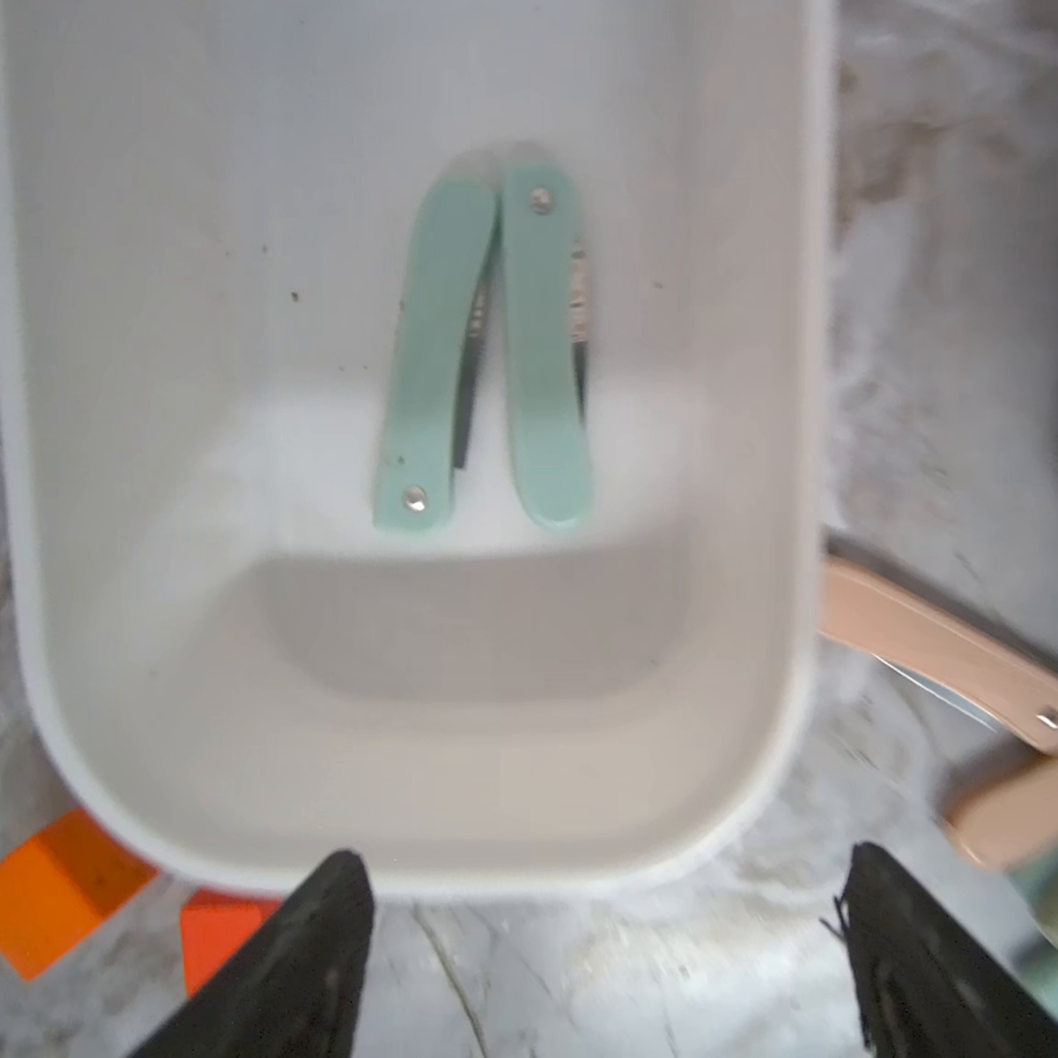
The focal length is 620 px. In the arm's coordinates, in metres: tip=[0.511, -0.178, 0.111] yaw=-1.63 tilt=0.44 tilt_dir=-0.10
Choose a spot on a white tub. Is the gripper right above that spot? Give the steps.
White tub: at (511, 706)
Going straight down, the gripper lands at: (602, 688)
Error right in the picture ≈ -0.029 m
Error up in the picture ≈ -0.006 m
Picture right, in the arm's axes = (cos(yaw), sin(yaw)) = (cos(-1.63), sin(-1.63)) = (-0.059, -0.998)
Picture up, in the arm's axes = (-sin(yaw), cos(yaw)) = (0.998, -0.059)
Move = error right · picture right + error up · picture up = -0.029 · (-0.059, -0.998) + (-0.006) · (0.998, -0.059) = (-0.004, 0.029) m
Target = tip + move = (0.511, -0.178) + (-0.004, 0.029) = (0.507, -0.149) m
Distance to move = √((-0.004)² + 0.029²) = 0.029 m
Lined up (within 0.02 m)? 0.029 ≥ 0.02, so no
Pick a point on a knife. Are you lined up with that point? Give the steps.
Knife: at (941, 652)
Going straight down, the gripper lands at: (602, 688)
Error right in the picture ≈ 0.099 m
Error up in the picture ≈ 0.012 m
Picture right, in the arm's axes = (cos(yaw), sin(yaw)) = (cos(-1.63), sin(-1.63)) = (-0.059, -0.998)
Picture up, in the arm's axes = (-sin(yaw), cos(yaw)) = (0.998, -0.059)
Move = error right · picture right + error up · picture up = 0.099 · (-0.059, -0.998) + 0.012 · (0.998, -0.059) = (0.006, -0.100) m
Target = tip + move = (0.511, -0.178) + (0.006, -0.100) = (0.517, -0.278) m
Distance to move = √(0.006² + (-0.100)²) = 0.100 m
Lined up (within 0.02 m)? 0.100 ≥ 0.02, so no
